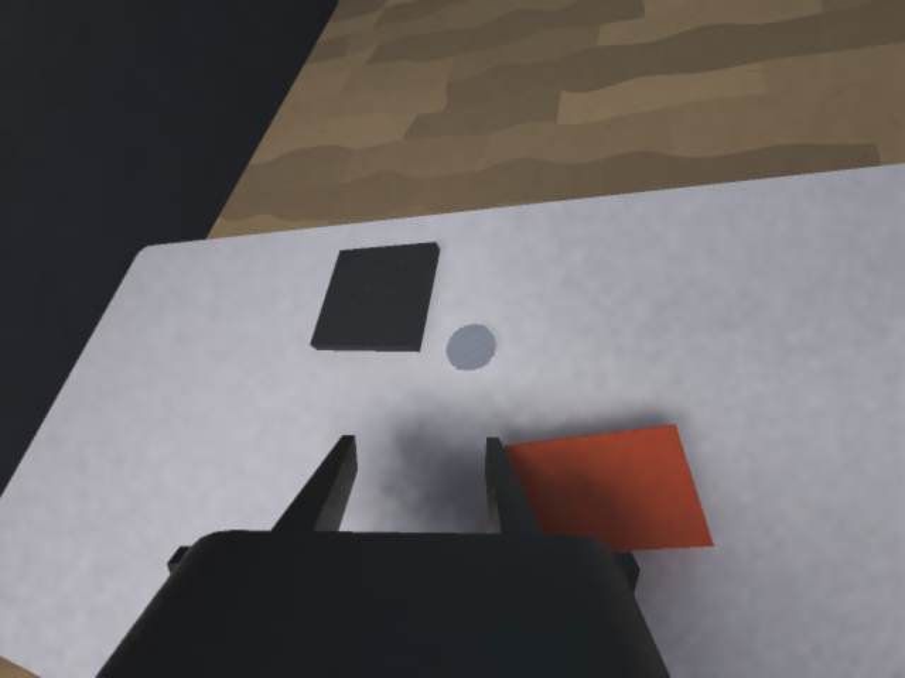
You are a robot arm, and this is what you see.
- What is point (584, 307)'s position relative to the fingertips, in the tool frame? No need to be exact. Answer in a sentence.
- From the current fingertip position, point (584, 307) is reached by moving 70 mm to the right, 42 mm up and 48 mm forward.
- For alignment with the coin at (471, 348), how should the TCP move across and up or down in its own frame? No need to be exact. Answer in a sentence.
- For the TCP to aim directly at the coin at (471, 348), the required in-plane correction is 20 mm to the right and 23 mm up.
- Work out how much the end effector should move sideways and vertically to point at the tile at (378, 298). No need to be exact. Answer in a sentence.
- To line the gripper up with the tile at (378, 298), it should move 27 mm to the left and 38 mm up.
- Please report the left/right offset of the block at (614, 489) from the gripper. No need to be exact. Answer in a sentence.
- The left/right gap between the gripper fingers and the block at (614, 489) measures 63 mm to the right.
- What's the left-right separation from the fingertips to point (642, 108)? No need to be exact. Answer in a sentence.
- The lateral move that lines the hand up with point (642, 108) is 115 mm to the right.
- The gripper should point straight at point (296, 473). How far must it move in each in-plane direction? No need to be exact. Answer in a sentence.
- The lateral and vertical move bringing the gripper in line with point (296, 473) is 62 mm to the left and 34 mm down.
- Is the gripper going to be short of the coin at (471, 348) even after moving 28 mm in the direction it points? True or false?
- True.
